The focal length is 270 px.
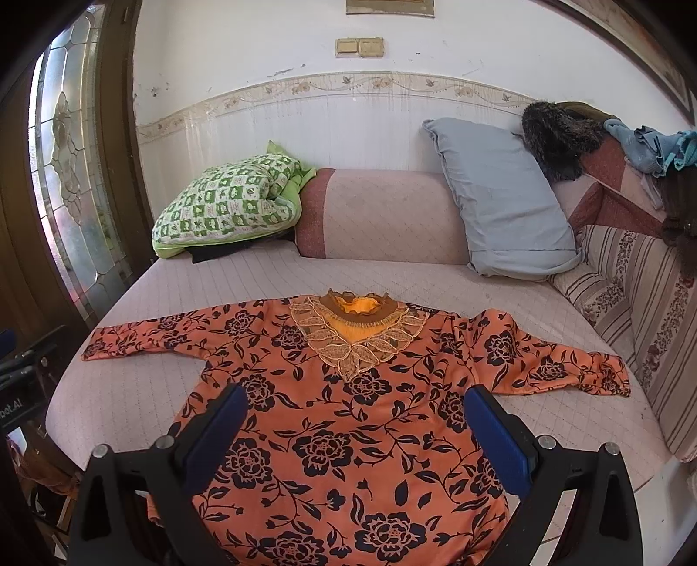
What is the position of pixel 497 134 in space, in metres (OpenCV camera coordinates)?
(0.521, -0.617, 0.716)

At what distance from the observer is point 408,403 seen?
366 millimetres

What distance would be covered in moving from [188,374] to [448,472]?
16.53 inches

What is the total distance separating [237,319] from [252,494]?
1.139ft

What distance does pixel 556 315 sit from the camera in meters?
0.517

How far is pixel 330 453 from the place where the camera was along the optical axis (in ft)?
0.976

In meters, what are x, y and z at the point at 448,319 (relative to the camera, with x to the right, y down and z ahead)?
(0.187, 0.027, 0.502)

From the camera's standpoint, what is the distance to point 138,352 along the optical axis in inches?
16.20

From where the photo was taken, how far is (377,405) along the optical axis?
0.365 m

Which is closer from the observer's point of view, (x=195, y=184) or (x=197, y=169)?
(x=195, y=184)

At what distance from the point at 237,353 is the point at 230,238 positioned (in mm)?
444

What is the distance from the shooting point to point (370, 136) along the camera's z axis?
88.5 centimetres

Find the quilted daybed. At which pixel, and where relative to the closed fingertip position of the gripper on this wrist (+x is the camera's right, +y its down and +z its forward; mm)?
[392, 274], offset (99, -114, 535)

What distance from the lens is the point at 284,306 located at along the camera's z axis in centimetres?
54.9

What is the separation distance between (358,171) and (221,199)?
1.589 feet

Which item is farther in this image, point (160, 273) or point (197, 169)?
point (197, 169)

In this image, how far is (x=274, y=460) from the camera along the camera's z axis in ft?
0.935
